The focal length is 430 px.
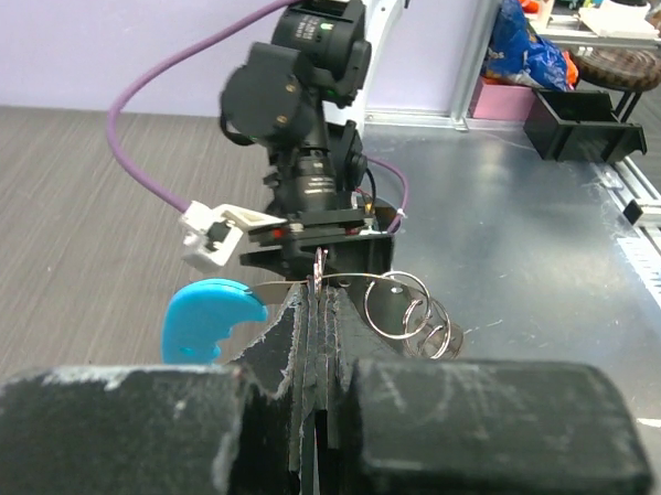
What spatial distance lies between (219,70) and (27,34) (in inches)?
12.39

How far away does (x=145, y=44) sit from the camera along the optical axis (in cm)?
71.7

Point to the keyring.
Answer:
[406, 308]

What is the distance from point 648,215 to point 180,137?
74.6cm

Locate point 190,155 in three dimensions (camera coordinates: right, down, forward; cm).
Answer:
(-22.8, -14.9, 70.1)

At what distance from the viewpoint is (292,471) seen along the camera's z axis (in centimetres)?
6.7

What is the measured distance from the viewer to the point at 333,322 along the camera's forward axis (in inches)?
4.12

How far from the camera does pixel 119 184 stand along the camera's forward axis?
64.1cm

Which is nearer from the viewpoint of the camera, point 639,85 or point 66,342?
point 66,342

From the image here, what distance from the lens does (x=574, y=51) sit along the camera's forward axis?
1.17 meters

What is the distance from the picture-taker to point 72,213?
59.3 centimetres

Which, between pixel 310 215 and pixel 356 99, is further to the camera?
pixel 356 99

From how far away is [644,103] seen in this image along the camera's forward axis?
2696 mm

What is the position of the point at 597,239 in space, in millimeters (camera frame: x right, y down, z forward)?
(383, -11, 618)

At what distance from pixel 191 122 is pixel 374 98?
1.112ft

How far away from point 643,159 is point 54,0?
8.503 ft

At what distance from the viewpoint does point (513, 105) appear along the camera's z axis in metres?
0.79

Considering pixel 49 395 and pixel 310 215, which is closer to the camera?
pixel 49 395
